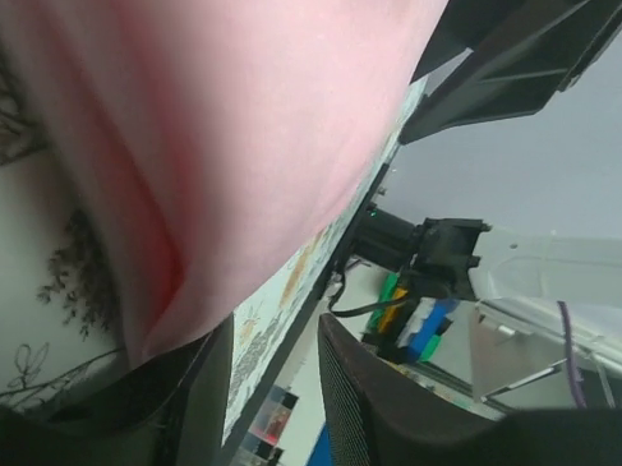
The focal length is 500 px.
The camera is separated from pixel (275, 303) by 27.9 cm.
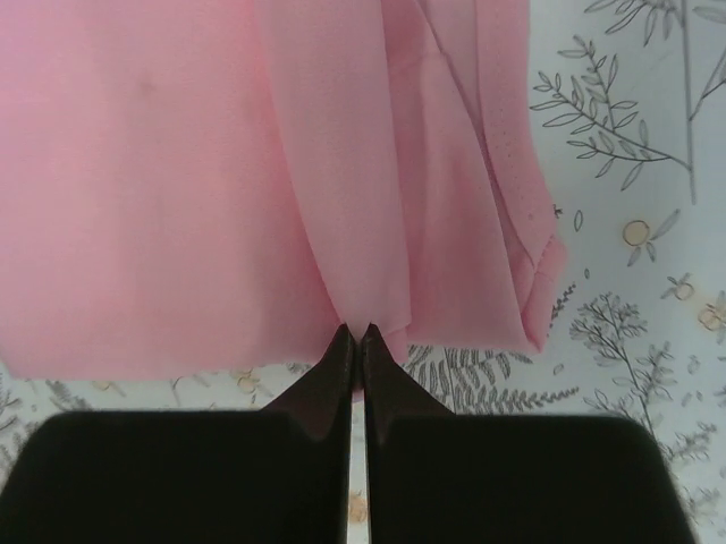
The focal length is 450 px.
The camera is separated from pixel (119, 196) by 17.2 cm.
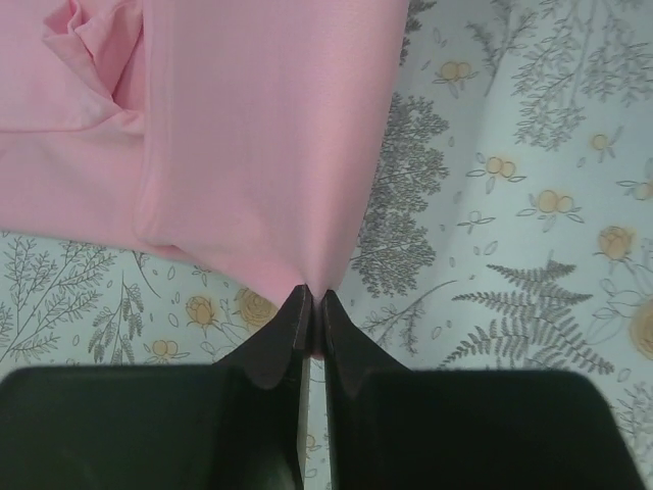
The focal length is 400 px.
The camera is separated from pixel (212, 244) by 22.6 cm.
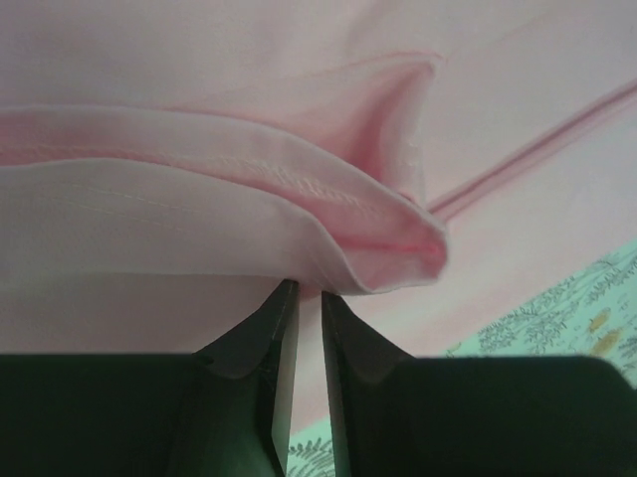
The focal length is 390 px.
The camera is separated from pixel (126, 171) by 11.6 cm.
